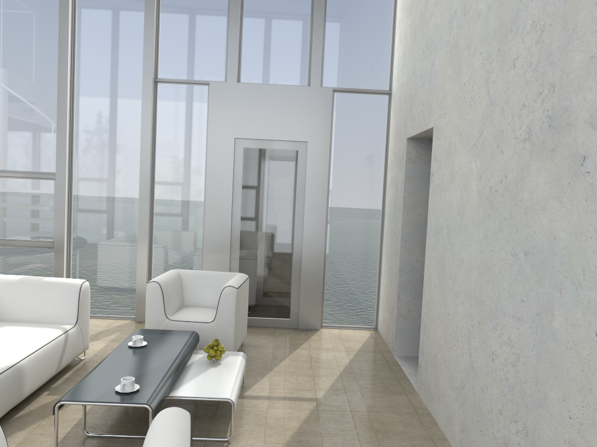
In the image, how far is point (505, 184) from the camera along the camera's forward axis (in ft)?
8.62

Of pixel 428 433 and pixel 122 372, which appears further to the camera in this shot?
pixel 428 433

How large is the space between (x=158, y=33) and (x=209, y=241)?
2367 mm

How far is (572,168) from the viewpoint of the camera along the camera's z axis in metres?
2.01

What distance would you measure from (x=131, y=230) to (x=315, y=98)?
2.53 metres

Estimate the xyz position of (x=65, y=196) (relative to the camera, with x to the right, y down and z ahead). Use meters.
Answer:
(-2.56, -0.30, 5.68)

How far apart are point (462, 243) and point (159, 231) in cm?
369

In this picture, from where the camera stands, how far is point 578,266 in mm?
1937

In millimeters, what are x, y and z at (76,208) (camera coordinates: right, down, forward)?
(-2491, -167, 5806)

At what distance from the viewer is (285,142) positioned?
225 inches

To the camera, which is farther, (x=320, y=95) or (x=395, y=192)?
(x=320, y=95)

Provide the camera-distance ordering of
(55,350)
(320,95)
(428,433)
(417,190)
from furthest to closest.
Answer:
(320,95) → (417,190) → (55,350) → (428,433)

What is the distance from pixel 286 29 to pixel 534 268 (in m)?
4.33

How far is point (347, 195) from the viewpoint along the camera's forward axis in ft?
19.2

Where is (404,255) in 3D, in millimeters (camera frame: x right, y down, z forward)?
(1023, 311, 4972)

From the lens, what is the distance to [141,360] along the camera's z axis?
3.40m

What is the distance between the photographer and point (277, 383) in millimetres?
4149

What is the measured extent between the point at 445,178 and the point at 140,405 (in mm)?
2433

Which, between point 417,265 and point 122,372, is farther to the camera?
point 417,265

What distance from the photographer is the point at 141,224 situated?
572 centimetres

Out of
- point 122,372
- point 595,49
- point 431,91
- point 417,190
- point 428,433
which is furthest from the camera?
point 417,190

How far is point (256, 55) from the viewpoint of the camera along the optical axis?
574 cm

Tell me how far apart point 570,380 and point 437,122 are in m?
2.37
